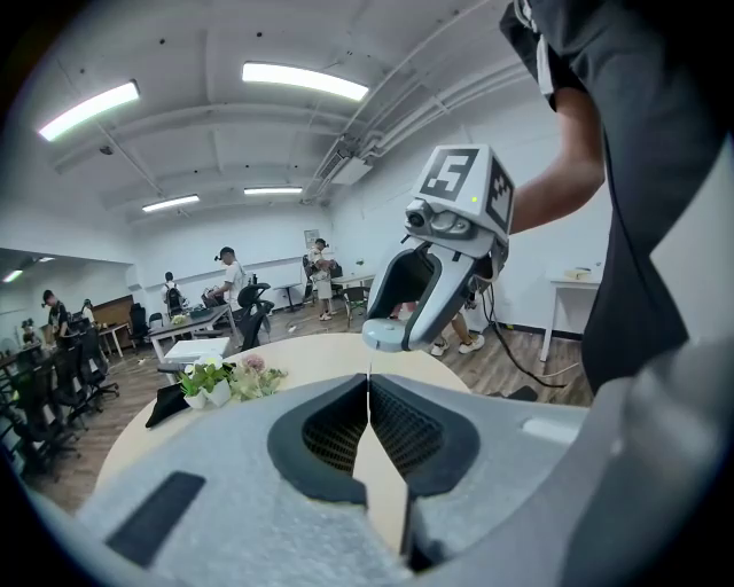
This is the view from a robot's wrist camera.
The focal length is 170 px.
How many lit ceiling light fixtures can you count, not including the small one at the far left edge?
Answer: Four
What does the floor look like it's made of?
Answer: It looks like wood or wood-effect planks.
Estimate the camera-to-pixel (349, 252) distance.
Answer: 4.7 m.
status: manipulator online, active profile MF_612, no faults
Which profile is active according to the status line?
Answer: MF_612
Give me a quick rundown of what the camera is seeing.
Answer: It's a wide fisheye view of a white-walled room with desks, office chairs and several people in the background. Up close, gripper jaws hold something thin and pale, and a second gripper with black-and-white markers holds a light rounded object over a round table. Someone in dark clothing stands on the right, and there are small potted flowers on the table.
